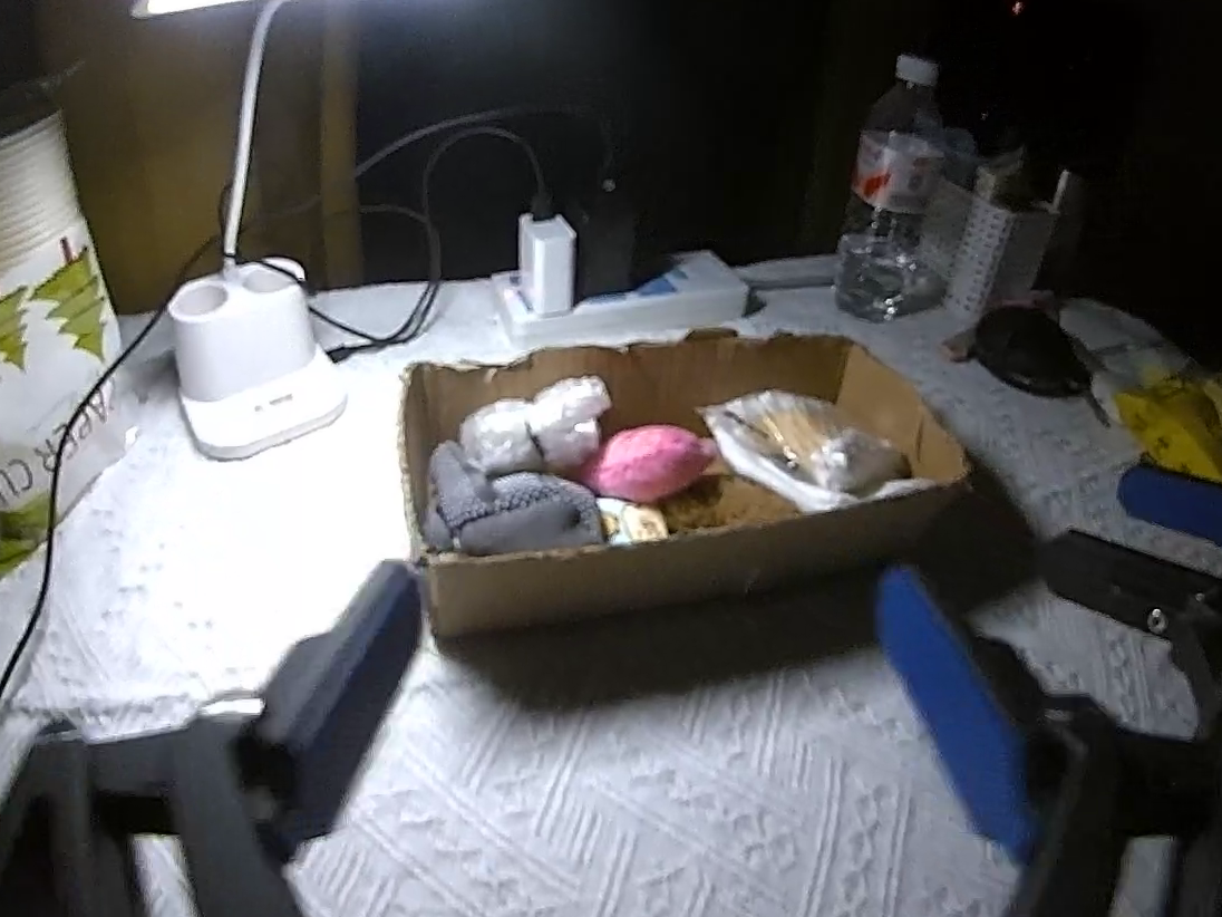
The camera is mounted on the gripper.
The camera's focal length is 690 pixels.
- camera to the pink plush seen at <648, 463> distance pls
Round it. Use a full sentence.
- In this image, the depth of the pink plush seen at <648, 463> is roughly 31 centimeters.
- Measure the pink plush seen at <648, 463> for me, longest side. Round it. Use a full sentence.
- The span of the pink plush seen at <648, 463> along its longest direction is 6 centimeters.
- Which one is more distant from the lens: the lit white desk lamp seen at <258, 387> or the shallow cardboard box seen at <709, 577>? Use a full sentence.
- Checking the lit white desk lamp seen at <258, 387> against the shallow cardboard box seen at <709, 577>, the farther from the camera turns out to be the lit white desk lamp.
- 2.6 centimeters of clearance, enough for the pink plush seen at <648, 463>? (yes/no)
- no
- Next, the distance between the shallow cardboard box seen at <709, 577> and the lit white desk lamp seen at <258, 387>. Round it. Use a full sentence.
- A straight line from the shallow cardboard box seen at <709, 577> to the lit white desk lamp seen at <258, 387> would be 30 centimeters long.
